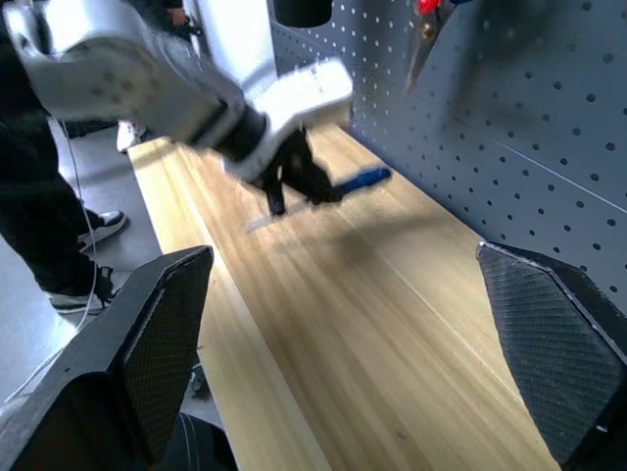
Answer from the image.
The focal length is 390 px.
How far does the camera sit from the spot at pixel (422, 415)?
26.9 centimeters

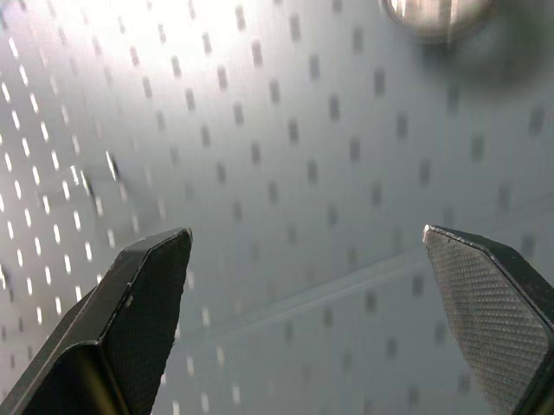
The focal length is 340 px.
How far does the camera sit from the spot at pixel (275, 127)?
19.9 centimeters

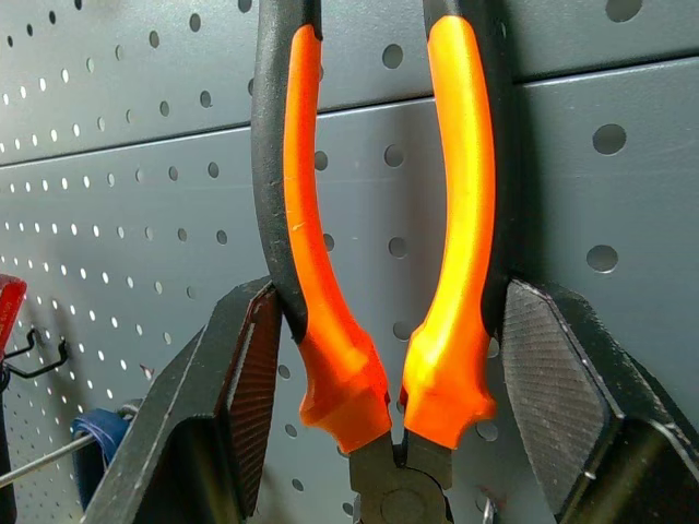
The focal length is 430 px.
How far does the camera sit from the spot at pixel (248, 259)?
15.0 centimeters

